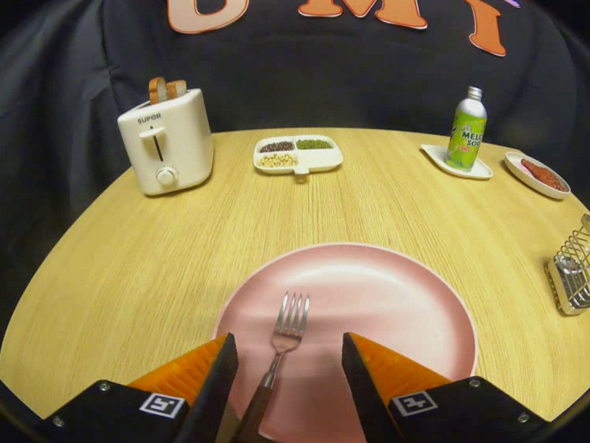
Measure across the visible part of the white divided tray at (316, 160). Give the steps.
Real span ≈ 16.3 cm
Edges: (253, 154), (342, 154)
Apparent span = 342 - 253 = 89 px
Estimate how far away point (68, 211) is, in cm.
60.4
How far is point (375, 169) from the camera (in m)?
0.43
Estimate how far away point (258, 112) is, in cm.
63.8
